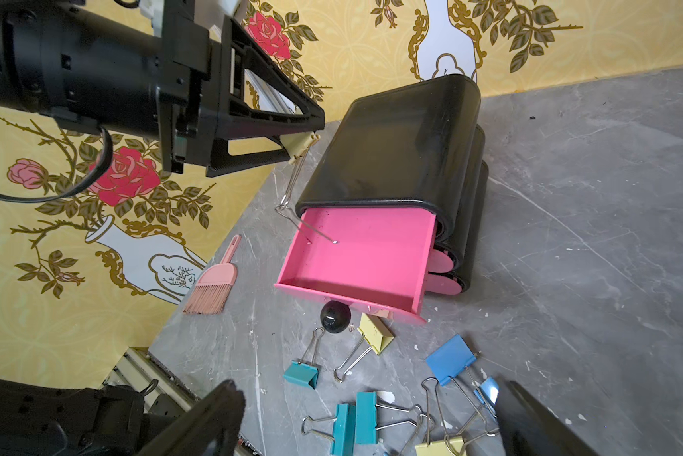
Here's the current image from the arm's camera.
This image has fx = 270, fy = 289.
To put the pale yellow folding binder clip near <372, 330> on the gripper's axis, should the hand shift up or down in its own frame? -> down
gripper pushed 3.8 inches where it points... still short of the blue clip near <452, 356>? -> yes
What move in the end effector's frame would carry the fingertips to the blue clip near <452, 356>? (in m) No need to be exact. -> right 0.10 / down 0.17 / forward 0.16
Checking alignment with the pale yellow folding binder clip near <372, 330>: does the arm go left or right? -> right
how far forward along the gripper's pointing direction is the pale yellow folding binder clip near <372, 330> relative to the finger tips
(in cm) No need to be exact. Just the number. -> 22
